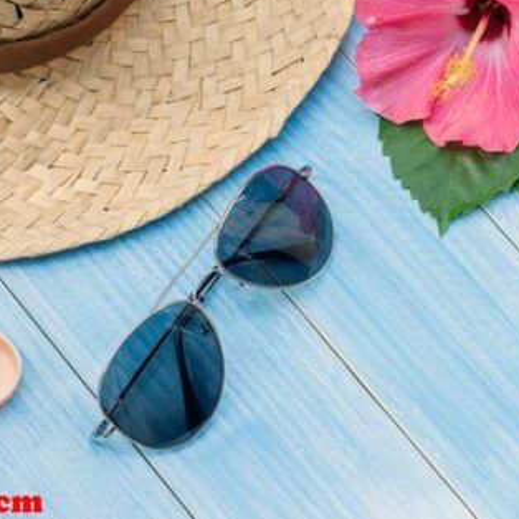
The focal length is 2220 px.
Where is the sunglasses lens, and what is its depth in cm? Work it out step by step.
Location: (164, 377)
Edges: (134, 440), (199, 308)
Apparent span = √((199 − 134)² + (440 − 308)²) = 147 px
True span ≈ 6.0 cm
Depth = focal length × true span ÷ apparent span = 2220 × 6.0 ÷ 147 = 90.6 cm
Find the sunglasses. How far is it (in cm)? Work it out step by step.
Location: (185, 334)
Edges: (106, 437), (311, 172)
Apparent span = √((311 − 106)² + (437 − 172)²) = 335 px
True span ≈ 13.6 cm
Depth = focal length × true span ÷ apparent span = 2220 × 13.6 ÷ 335 = 90.1 cm
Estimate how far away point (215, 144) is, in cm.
90.3
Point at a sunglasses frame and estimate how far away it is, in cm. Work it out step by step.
Location: (205, 314)
Edges: (99, 440), (308, 169)
Apparent span = √((308 − 99)² + (440 − 169)²) = 342 px
True span ≈ 14.1 cm
Depth = focal length × true span ÷ apparent span = 2220 × 14.1 ÷ 342 = 91.5 cm
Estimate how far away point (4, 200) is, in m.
0.886
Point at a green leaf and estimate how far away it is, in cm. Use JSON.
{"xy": [457, 167], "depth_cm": 92.3}
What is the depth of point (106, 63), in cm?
88.5
